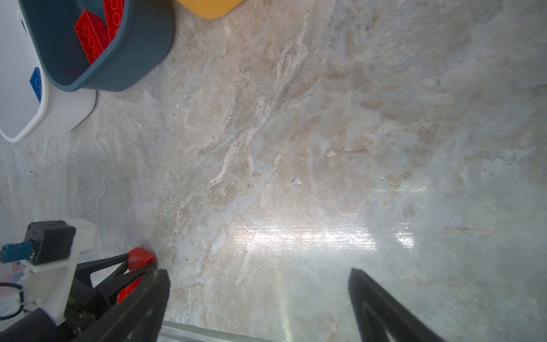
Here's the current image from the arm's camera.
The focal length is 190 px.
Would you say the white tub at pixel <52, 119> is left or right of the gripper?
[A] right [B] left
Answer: B
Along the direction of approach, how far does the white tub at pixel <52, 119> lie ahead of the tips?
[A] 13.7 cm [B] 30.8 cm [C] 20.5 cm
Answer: C
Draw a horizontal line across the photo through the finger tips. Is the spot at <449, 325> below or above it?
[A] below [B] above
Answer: A
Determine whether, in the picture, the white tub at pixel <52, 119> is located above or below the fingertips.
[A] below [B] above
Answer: B
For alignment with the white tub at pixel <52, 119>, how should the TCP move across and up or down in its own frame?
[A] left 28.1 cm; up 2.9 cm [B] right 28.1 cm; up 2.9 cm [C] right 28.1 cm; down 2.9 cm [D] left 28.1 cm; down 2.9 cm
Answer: A
